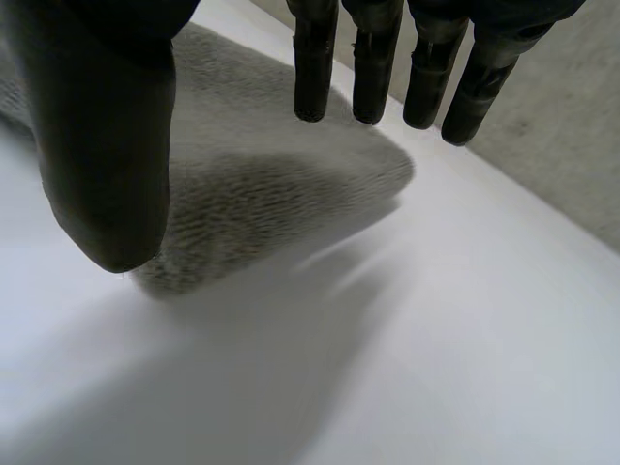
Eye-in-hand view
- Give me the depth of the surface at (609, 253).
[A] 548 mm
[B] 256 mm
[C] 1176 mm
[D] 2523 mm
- [A] 548 mm
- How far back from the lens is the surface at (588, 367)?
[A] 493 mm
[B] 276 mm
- [B] 276 mm
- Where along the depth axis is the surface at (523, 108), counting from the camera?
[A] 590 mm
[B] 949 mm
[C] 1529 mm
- [A] 590 mm
